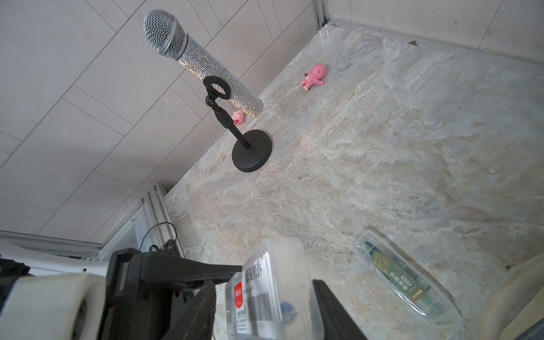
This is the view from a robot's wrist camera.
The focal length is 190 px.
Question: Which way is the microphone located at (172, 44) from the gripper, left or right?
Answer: left

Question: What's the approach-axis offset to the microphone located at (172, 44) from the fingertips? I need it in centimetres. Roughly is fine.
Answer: 26 centimeters

